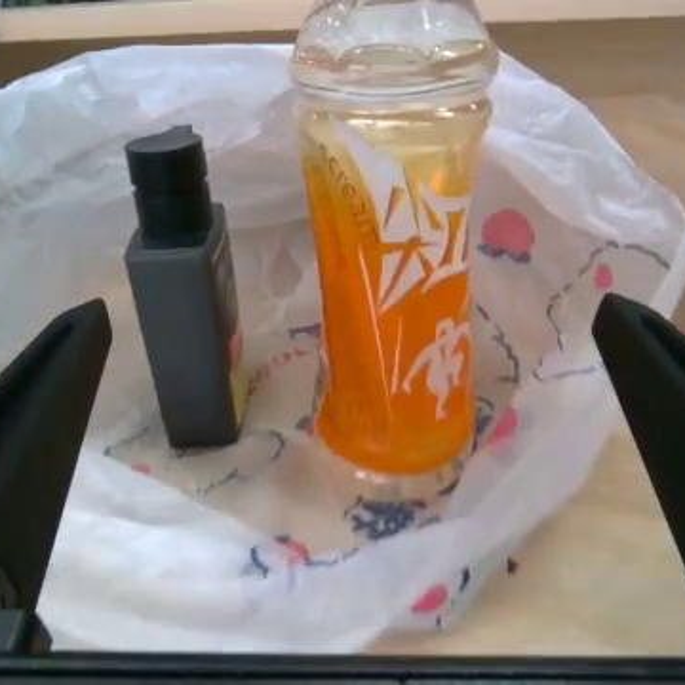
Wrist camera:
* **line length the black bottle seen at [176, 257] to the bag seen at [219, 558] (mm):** 104
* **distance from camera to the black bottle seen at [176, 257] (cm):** 20
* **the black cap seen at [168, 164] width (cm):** 2
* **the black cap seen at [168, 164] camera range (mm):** 191
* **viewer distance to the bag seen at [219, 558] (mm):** 219
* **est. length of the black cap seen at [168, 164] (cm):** 3
